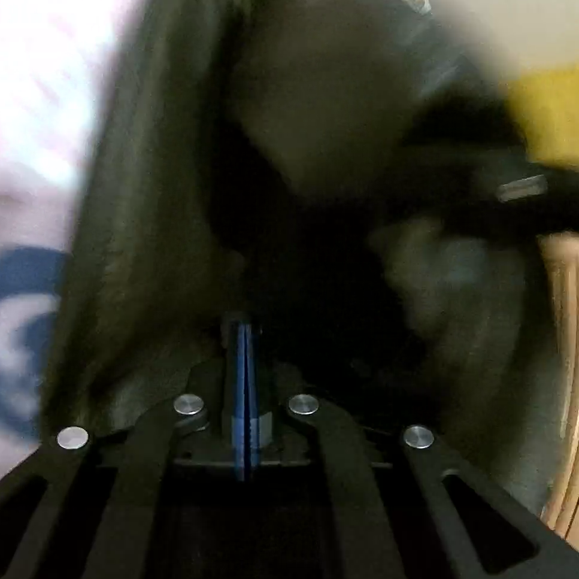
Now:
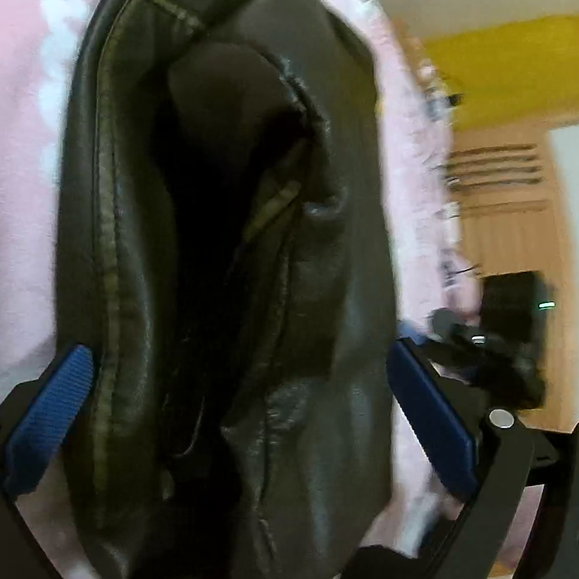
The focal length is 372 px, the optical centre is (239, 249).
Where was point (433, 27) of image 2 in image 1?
[504, 68]
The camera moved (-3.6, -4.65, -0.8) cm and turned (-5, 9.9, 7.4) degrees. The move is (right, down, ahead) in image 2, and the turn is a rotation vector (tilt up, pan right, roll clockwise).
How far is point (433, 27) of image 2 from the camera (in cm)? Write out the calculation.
In image 1: (504, 68)
Lens distortion: too large to triangulate
Depth by eye ≈ 137.8 cm
